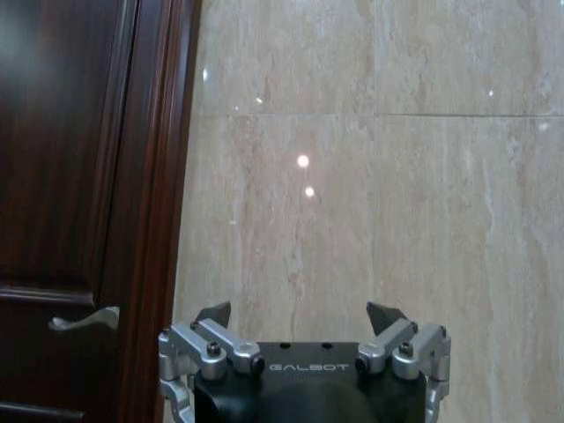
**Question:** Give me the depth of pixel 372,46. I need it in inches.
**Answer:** Maybe 15.0 in.

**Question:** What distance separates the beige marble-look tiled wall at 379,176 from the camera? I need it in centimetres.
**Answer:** That's 35.5 cm.

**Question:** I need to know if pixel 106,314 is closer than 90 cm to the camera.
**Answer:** yep

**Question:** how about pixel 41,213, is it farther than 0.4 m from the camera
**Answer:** yep

